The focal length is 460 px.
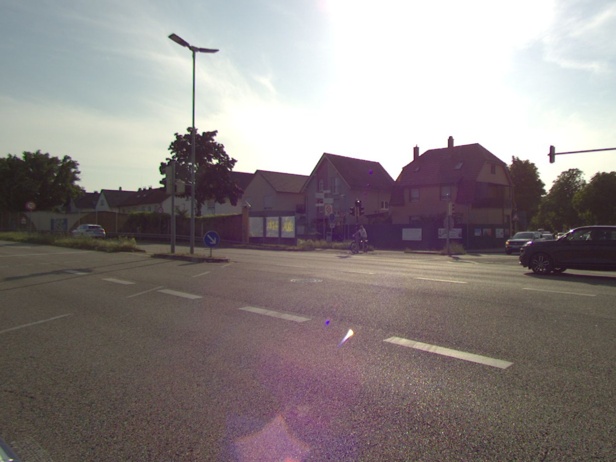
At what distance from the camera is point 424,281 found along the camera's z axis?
11.2m

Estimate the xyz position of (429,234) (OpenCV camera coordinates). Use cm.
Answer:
(1039, 32, 3828)

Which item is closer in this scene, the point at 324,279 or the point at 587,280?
the point at 324,279

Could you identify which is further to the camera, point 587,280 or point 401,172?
point 401,172

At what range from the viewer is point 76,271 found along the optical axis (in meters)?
14.3

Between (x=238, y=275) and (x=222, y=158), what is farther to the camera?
(x=222, y=158)

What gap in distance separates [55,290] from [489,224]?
3953cm

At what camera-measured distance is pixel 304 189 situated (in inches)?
2420

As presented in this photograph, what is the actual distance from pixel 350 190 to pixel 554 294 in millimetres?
47459

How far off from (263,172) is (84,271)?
2237 inches

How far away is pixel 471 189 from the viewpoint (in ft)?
144

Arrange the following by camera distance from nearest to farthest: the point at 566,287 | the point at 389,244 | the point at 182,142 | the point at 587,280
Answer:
the point at 566,287 → the point at 587,280 → the point at 389,244 → the point at 182,142

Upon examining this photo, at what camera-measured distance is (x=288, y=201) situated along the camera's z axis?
223ft

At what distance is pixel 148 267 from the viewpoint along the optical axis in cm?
1518

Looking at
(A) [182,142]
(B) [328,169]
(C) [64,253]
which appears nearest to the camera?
(C) [64,253]

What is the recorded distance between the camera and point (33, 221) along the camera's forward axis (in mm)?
77411

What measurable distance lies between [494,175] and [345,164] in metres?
19.7

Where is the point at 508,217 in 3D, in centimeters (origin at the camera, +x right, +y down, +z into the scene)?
(2015, -133, 4437)

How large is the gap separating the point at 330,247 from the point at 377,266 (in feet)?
59.1

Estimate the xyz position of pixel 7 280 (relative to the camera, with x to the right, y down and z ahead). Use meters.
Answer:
(-7.49, 1.18, 12.43)

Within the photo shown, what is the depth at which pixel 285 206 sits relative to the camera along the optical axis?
67695 millimetres

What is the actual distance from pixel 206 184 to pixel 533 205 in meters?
41.0

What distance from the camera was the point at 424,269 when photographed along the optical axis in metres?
15.7
